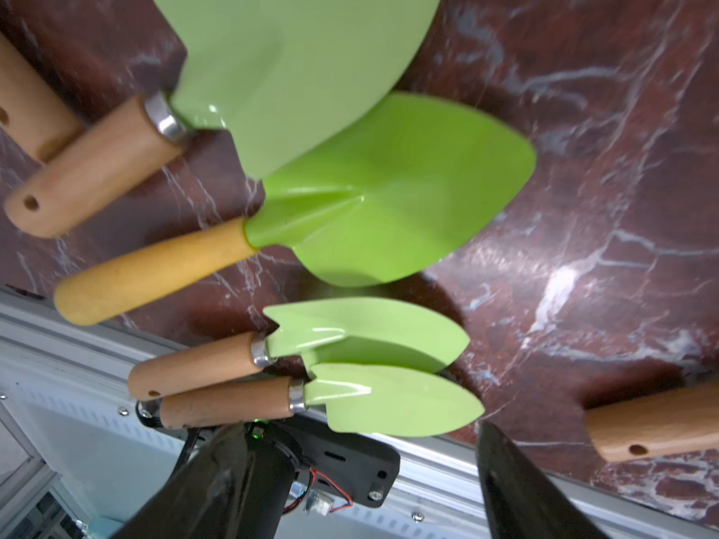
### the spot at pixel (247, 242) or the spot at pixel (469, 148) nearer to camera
the spot at pixel (469, 148)

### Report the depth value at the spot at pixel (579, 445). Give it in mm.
174 millimetres

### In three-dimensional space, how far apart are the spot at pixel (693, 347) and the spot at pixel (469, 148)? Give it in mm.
131 millimetres

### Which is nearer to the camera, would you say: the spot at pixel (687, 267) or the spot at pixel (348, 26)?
the spot at pixel (348, 26)

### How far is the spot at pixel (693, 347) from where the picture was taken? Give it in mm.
130 millimetres

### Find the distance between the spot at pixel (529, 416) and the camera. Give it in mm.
171 millimetres

